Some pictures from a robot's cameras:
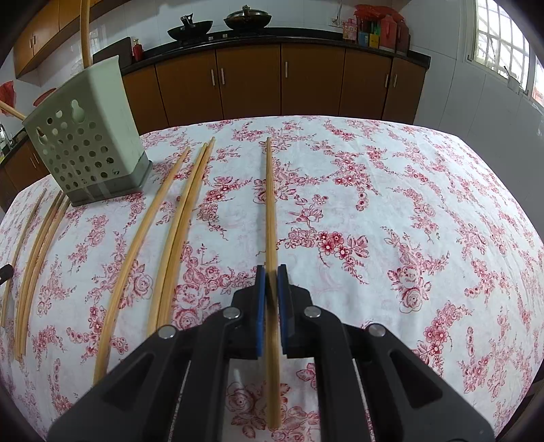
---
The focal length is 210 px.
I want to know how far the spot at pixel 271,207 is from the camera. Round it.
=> 17 centimetres
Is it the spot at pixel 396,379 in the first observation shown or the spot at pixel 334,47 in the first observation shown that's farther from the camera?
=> the spot at pixel 334,47 in the first observation shown
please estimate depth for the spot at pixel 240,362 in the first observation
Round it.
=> 9 centimetres
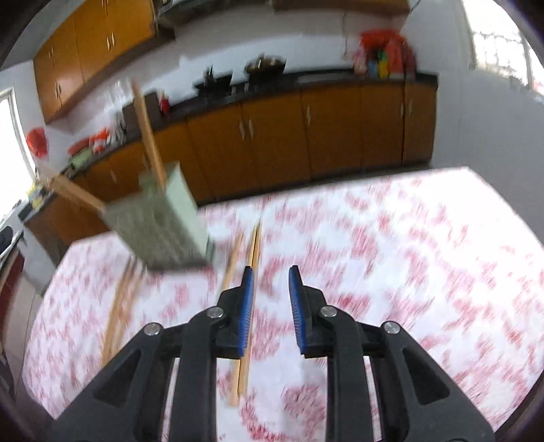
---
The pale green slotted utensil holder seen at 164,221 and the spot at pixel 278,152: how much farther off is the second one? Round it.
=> 112 centimetres
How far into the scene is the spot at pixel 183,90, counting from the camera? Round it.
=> 145 centimetres
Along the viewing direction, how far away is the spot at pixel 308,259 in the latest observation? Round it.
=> 28 centimetres
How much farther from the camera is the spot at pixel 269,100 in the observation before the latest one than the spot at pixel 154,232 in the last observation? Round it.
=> 91 centimetres
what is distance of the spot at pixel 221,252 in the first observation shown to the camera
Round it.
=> 14 centimetres
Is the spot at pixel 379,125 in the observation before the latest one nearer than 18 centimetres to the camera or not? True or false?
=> false
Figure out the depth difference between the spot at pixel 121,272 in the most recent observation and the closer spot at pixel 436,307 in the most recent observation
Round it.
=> 15 centimetres
